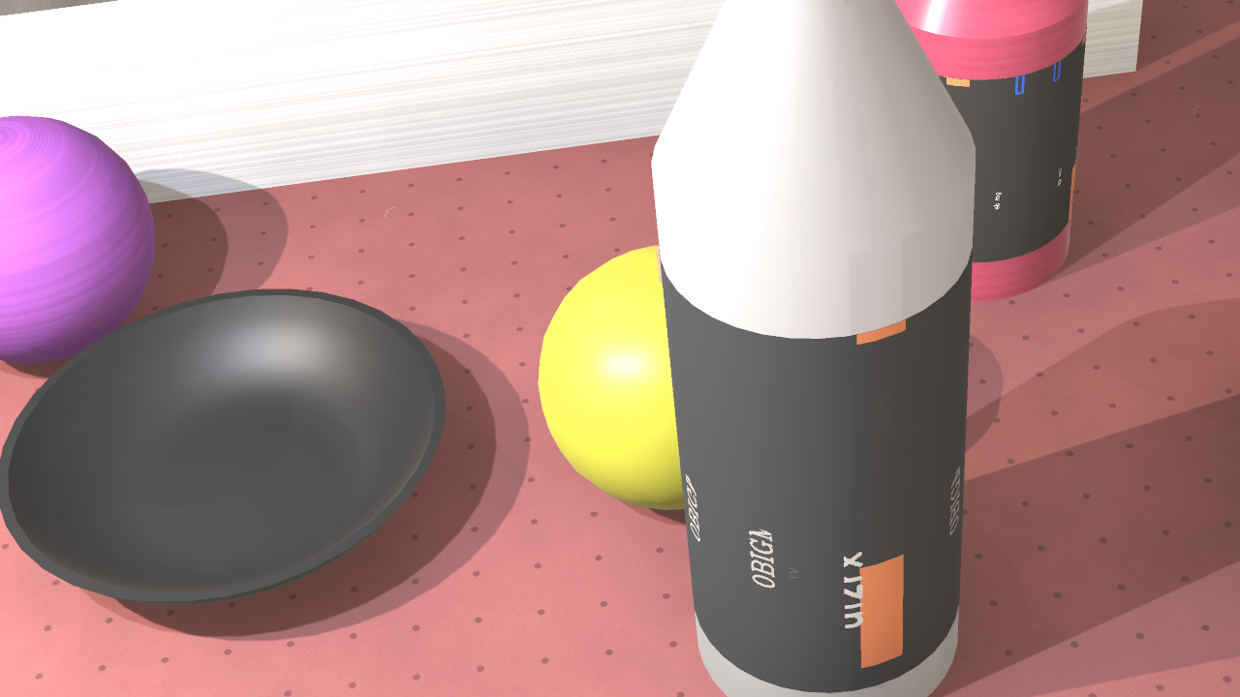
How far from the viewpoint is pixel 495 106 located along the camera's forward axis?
641 millimetres

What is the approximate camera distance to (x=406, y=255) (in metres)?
0.617

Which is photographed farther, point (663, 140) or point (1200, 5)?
point (1200, 5)

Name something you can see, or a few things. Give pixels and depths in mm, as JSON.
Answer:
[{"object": "bowl", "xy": [222, 446], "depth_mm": 551}]

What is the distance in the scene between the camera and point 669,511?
1.710 ft

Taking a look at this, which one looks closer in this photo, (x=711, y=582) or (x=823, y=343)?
(x=823, y=343)

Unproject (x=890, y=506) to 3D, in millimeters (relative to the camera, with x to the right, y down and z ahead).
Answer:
(58, 34, 415)

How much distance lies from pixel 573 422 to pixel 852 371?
122mm

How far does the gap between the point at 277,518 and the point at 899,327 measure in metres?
0.214

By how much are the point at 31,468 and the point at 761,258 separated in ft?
0.829

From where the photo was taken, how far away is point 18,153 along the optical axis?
0.550m

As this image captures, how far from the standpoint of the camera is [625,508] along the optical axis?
52.4cm

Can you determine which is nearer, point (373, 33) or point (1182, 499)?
point (1182, 499)

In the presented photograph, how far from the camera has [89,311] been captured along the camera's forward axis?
560 millimetres

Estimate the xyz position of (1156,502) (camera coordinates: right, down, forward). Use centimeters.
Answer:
(14.1, 4.1, 50.8)

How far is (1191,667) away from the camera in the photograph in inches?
18.36

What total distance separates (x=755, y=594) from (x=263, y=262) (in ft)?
0.817

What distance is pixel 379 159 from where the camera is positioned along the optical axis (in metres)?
0.650
